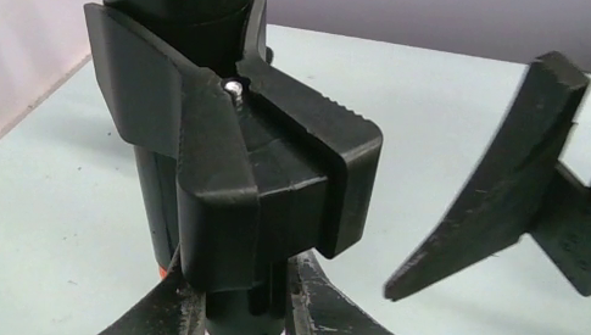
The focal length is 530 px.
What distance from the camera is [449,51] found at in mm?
765

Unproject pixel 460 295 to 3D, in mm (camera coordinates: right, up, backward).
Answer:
(138, -108, -448)

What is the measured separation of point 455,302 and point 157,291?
0.39m

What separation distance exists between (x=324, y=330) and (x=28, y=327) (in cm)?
45.6

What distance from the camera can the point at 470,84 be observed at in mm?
648

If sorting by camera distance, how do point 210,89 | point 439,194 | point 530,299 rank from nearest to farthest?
point 210,89
point 530,299
point 439,194

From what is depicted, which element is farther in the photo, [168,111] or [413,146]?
[413,146]

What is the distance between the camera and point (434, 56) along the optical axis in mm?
696

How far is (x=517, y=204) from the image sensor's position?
0.761 ft

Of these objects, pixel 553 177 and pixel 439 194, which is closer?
pixel 553 177

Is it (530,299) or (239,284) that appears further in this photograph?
(530,299)

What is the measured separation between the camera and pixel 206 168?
3.42 inches

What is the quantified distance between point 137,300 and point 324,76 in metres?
0.37

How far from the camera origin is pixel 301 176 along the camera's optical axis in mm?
90

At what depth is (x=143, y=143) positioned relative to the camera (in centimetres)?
13.0

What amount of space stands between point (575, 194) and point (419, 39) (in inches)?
23.13

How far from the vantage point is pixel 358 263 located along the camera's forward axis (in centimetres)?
47.6

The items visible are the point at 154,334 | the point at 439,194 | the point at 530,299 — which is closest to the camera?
the point at 154,334

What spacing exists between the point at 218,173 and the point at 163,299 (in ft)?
0.08

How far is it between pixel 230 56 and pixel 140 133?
30mm

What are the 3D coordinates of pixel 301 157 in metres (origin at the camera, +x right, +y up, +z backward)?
(0.001, 0.002, -0.094)

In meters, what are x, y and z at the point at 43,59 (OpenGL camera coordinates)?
(-0.356, 0.153, -0.719)

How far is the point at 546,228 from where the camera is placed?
24.6cm
